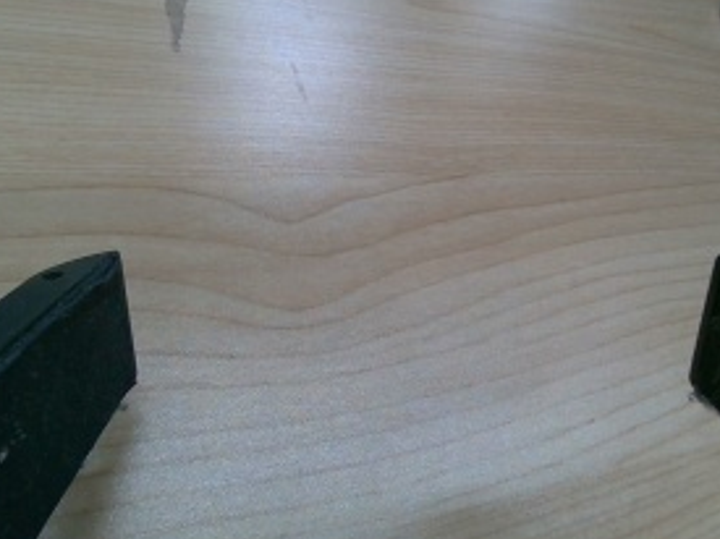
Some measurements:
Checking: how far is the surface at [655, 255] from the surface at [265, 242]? ~117mm
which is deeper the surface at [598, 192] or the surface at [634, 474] The surface at [598, 192]
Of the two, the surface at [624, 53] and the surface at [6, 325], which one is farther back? The surface at [624, 53]
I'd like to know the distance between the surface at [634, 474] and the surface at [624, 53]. ~189mm
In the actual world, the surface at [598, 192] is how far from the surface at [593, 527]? ~105mm
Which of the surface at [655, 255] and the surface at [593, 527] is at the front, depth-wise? The surface at [593, 527]
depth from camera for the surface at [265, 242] ~133mm
